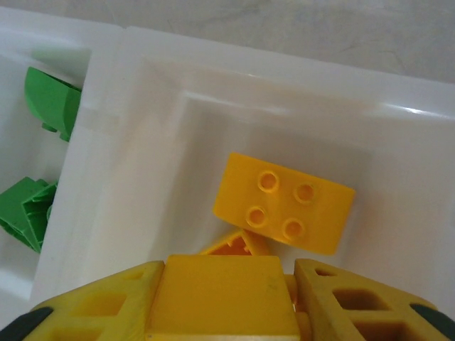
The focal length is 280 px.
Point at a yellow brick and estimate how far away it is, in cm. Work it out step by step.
Position in the image: (214, 298)
Endpoints: (156, 298), (289, 298)
Size in the image = 289 − 156 = 133 px
True size ≈ 3.6 cm
Depth = focal length × true size / size in the image = 280 × 3.6 / 133 = 7.6 cm
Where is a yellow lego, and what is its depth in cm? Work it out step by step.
Position in the image: (297, 209)
Endpoints: (220, 185), (345, 223)
Size in the image = √((345 − 220)² + (223 − 185)²) = 131 px
True size ≈ 5.8 cm
Depth = focal length × true size / size in the image = 280 × 5.8 / 131 = 12.4 cm
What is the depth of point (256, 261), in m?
0.087
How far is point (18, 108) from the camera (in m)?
0.184
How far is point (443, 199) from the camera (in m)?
0.139
